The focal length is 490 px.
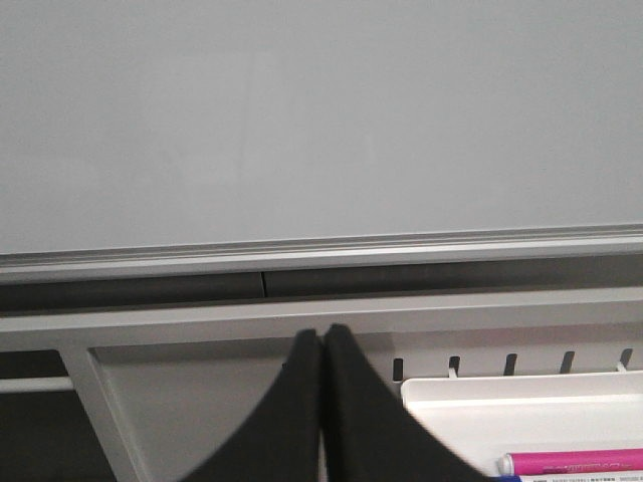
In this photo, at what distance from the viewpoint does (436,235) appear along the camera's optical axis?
11.72 inches

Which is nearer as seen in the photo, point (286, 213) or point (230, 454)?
point (230, 454)

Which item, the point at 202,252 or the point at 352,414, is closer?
the point at 352,414

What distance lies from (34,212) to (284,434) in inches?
10.46

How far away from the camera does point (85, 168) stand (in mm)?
268

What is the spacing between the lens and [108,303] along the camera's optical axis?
32.5 cm

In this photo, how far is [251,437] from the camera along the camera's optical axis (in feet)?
0.234

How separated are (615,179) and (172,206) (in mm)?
252

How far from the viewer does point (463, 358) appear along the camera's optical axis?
0.360 m

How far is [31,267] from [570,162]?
319mm

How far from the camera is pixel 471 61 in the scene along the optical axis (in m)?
0.248

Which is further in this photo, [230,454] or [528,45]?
[528,45]

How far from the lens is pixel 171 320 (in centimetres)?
31.6

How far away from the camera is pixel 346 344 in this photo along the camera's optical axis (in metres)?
0.101

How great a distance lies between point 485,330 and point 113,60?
0.931 feet

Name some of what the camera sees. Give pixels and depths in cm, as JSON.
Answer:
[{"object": "pink marker", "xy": [572, 464], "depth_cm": 32.6}, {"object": "white tray", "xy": [502, 403], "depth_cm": 37.1}, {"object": "board", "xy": [322, 110], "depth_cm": 25.7}]

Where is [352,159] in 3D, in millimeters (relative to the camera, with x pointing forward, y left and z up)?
(270, -15, 39)

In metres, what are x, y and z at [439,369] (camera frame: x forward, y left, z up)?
(0.364, -0.084, -0.102)
